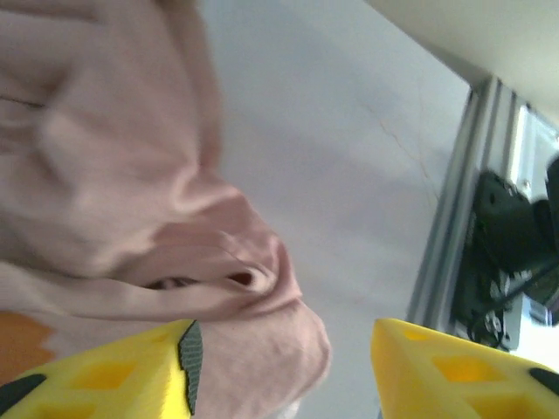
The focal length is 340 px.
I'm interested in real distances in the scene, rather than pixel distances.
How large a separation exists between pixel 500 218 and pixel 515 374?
322 mm

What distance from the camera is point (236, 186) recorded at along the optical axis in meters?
0.272

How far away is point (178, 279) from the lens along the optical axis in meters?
0.199

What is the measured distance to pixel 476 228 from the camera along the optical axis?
13.79 inches

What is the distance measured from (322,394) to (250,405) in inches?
2.43

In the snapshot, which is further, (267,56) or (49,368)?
(267,56)

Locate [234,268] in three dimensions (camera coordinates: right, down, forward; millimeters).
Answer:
(-27, 35, 205)

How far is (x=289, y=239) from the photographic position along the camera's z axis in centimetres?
27.1

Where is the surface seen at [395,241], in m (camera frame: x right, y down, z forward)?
(0.104, 0.029, 0.311)

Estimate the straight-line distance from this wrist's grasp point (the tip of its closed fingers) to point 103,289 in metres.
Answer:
0.126

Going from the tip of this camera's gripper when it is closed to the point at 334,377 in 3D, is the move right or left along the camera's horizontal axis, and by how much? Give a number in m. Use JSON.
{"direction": "right", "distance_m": 0.037}

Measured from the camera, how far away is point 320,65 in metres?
0.373

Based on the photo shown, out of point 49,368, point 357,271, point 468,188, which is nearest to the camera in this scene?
point 49,368

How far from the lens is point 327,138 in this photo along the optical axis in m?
0.332

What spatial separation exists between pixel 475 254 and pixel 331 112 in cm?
20.0

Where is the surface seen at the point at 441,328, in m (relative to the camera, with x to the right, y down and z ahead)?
(0.138, 0.102, 0.291)

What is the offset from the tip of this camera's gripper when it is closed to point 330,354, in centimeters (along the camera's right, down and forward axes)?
(3.4, 6.8, 14.8)

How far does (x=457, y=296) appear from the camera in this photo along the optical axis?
1.012 ft

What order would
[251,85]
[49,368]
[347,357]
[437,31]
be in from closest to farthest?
1. [49,368]
2. [347,357]
3. [251,85]
4. [437,31]

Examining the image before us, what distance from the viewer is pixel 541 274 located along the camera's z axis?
1.024 ft

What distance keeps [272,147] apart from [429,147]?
19.6 cm

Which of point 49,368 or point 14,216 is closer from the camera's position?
point 49,368

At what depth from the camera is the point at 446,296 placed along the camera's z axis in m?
0.307

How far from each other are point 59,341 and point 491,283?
34.8 cm

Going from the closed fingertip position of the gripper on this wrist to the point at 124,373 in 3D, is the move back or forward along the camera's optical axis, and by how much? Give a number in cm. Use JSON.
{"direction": "back", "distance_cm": 2.1}

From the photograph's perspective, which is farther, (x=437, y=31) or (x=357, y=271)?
(x=437, y=31)

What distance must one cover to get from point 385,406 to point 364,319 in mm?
190
